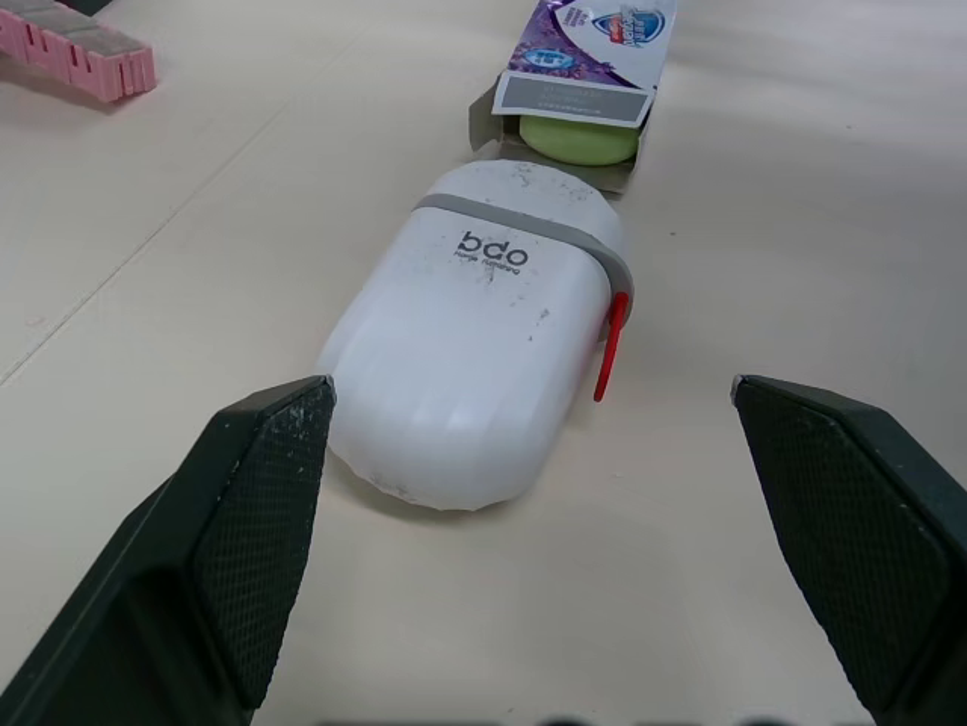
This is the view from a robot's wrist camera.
Find the true width of the white soap case near (458, 354). Use centimetres. About 6.2cm.
From this vantage point, how far off is the white soap case near (458, 354)? Use centimetres. About 14.3cm.
Estimate how far the small red strap near (620, 306) lies from the white soap case near (458, 354) in the physical scene. Use centimetres. About 5.7cm.
